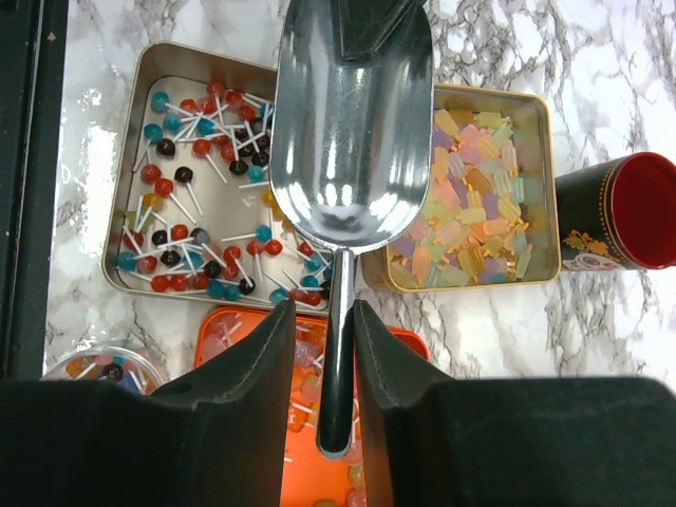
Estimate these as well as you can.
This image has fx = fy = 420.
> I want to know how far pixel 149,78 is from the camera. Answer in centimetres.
Along the camera's viewing axis, pixel 149,78 is 32.5 centimetres out.
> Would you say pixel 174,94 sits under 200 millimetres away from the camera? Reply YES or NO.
NO.
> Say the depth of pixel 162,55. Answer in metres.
From the lens, pixel 162,55 is about 0.309 metres away.
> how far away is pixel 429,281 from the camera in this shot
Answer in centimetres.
From the lens, pixel 429,281 is about 39.2 centimetres away.
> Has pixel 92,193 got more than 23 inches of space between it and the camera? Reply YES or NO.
NO.
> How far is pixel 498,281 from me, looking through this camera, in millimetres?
In this image, the depth of pixel 498,281 is roughly 412 millimetres.
